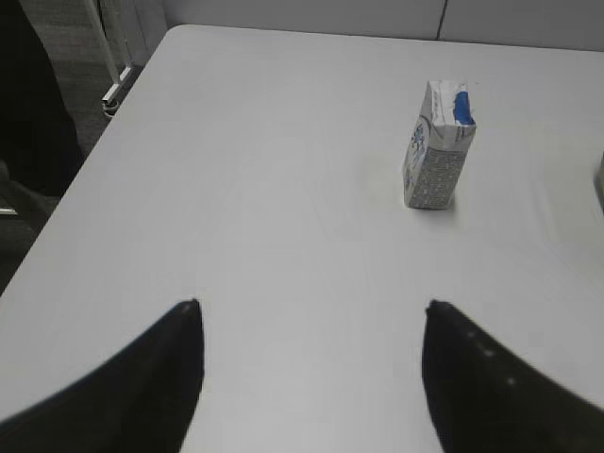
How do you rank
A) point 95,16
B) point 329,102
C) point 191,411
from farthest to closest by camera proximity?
point 95,16, point 329,102, point 191,411

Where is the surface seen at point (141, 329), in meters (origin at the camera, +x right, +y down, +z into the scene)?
(-0.129, 0.092, 0.367)

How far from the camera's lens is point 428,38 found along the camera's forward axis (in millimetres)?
677

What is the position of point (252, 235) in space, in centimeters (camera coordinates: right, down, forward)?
(-4.9, 2.1, 43.1)

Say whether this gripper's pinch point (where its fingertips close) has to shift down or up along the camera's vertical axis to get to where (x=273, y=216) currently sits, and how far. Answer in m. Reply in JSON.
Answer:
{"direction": "up", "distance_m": 0.029}

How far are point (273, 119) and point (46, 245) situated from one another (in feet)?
0.89

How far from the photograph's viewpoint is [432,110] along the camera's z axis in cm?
39.6

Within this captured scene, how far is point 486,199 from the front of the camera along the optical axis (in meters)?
0.47

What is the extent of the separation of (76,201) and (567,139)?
53.2 centimetres

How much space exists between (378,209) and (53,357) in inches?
11.92

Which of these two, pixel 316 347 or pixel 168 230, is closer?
pixel 316 347

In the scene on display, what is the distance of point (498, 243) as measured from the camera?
430mm

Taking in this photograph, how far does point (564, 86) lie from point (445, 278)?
363 millimetres

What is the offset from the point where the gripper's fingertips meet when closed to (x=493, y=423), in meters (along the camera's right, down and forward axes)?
(0.030, 0.003, -0.041)

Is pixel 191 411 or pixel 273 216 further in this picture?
pixel 273 216

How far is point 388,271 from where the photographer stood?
1.338 feet

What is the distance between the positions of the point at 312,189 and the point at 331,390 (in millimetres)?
203

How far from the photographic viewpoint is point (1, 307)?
0.38 metres

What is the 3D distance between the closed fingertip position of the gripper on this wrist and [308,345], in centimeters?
25.1

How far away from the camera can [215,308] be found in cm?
38.0

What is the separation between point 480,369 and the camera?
85 mm

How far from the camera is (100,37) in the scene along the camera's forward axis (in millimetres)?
1531

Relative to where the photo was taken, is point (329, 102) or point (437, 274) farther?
point (329, 102)

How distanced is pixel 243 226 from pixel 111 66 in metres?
1.44

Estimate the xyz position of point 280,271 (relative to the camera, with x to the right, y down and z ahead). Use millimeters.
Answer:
(-21, 51, 405)

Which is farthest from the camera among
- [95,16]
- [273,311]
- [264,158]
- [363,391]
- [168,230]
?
[95,16]

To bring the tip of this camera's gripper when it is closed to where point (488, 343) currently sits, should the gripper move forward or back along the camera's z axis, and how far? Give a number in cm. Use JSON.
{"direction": "back", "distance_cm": 2.5}
